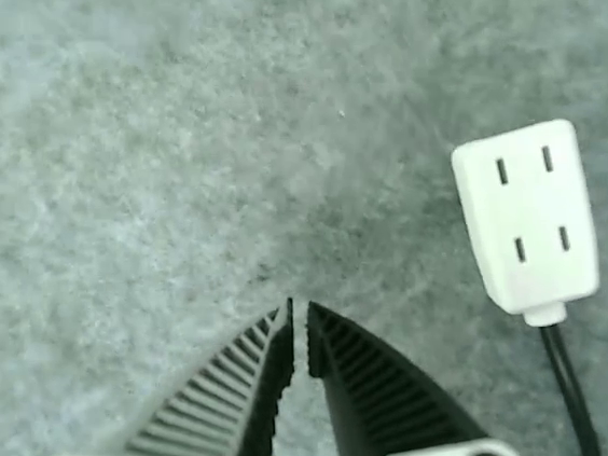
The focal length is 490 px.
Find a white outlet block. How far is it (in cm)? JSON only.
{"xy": [527, 213], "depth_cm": 11.9}
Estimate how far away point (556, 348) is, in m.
0.136
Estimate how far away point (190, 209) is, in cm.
14.7
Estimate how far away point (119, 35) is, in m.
0.149
